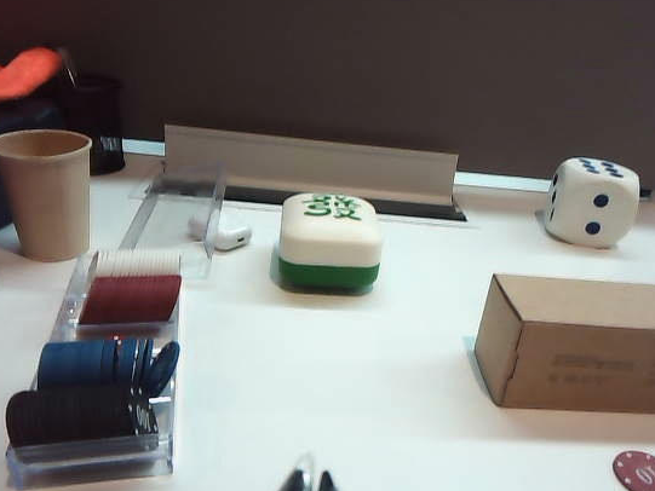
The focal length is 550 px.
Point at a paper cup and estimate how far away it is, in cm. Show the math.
Location: (40, 194)
Edge pixels: (39, 130), (39, 260)
Span in the image = 260 − 130 = 130 px
Real span ≈ 11.0 cm
Distance from the camera = focal length × real span ÷ span in the image = 550 × 11.0 ÷ 130 = 46.5 cm
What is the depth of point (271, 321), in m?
0.42
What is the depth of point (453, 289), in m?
0.50
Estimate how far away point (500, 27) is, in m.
0.66
